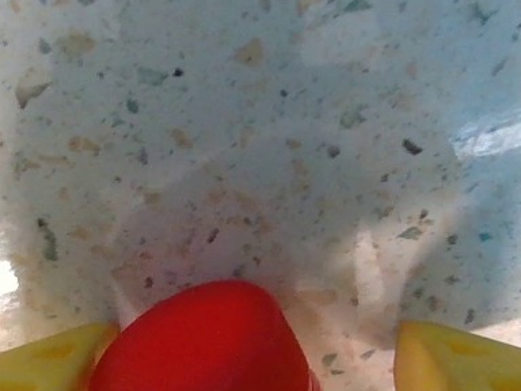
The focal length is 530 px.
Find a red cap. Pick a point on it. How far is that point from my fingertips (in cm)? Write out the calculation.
Where the fingertips would meet: at (259, 349), depth ≈ 9.3 cm
Red cap: at (205, 387), depth ≈ 6.7 cm
Ahead = object depth - fingertip depth = 6.7 - 9.3 = -2.6 cm
Right of the fingertips ≈ -0.7 cm
Down from the fingertips ≈ -0.5 cm
Distance = √(ahead² + right² + down²) = √((-2.6)² + (-0.7)² + (-0.5)²) = 2.7 cm
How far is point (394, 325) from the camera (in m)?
0.10
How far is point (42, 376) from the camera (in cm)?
7.1
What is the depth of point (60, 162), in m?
0.08
